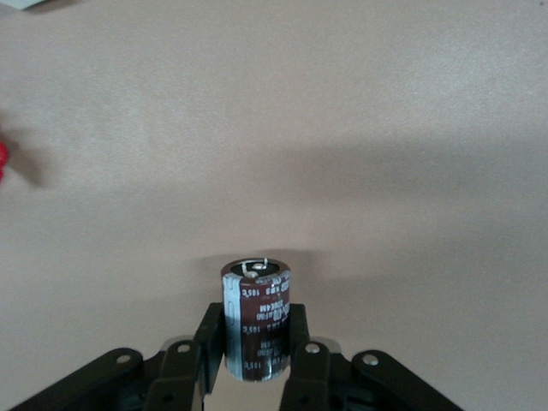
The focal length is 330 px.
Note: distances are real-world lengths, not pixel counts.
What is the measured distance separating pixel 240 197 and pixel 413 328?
0.122 meters

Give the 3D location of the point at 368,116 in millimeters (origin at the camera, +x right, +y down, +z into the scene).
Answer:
(46, -46, 166)

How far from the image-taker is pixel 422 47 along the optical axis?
0.522ft

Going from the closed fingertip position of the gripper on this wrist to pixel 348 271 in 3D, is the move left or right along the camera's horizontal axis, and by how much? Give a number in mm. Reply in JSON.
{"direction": "right", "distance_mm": 50}

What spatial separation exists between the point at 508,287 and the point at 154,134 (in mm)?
207

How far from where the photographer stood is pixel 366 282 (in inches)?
7.18

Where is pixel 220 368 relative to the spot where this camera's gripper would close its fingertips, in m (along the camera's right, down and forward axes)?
(-0.023, 0.032, 0.030)

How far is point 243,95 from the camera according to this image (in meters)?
0.164

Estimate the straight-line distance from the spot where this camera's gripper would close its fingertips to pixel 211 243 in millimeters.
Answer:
52

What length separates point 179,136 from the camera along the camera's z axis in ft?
0.555

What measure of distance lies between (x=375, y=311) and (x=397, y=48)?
138 mm

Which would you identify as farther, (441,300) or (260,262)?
(441,300)

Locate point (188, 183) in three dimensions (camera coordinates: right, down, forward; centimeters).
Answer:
(-4.6, -1.3, 17.4)

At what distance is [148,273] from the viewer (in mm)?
184

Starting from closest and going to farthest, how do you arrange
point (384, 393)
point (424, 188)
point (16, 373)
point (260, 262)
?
point (384, 393) < point (260, 262) < point (424, 188) < point (16, 373)

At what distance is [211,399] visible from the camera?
0.198 m

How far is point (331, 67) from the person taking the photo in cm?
16.1

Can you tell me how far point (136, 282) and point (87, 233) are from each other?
0.124ft

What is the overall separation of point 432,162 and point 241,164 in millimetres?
98

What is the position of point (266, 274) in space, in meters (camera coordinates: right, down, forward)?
(-0.004, 0.027, 0.139)

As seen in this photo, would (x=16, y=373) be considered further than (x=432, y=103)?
Yes

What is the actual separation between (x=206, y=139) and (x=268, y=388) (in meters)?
0.148

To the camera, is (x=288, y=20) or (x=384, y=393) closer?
(x=384, y=393)

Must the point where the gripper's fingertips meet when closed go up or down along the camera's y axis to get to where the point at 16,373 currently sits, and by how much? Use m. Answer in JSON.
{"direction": "down", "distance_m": 0.036}

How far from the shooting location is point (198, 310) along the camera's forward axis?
0.615ft

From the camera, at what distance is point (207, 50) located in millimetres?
161

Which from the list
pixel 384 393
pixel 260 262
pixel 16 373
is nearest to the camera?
pixel 384 393
